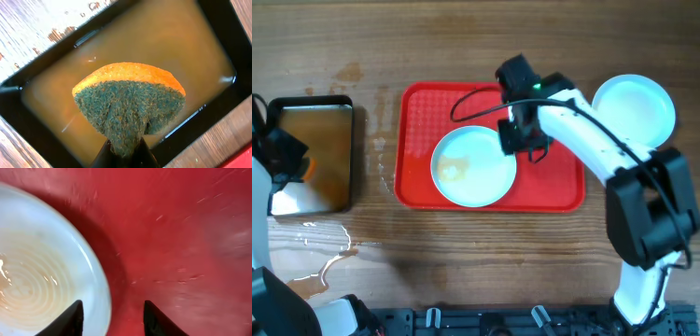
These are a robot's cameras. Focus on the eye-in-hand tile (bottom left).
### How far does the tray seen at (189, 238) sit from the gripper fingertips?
8 cm

